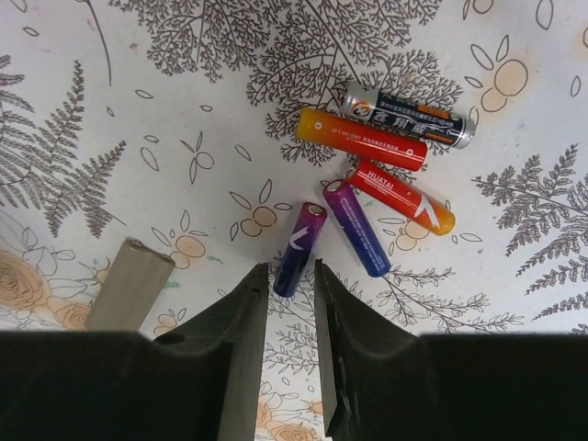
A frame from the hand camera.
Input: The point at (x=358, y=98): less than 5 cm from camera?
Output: no
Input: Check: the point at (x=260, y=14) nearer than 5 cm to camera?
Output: no
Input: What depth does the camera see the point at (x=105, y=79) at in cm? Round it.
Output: roughly 12 cm
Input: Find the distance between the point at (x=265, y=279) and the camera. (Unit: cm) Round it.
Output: roughly 13 cm
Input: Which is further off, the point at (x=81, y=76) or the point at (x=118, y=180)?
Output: the point at (x=118, y=180)
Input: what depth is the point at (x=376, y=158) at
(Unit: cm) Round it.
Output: roughly 12 cm
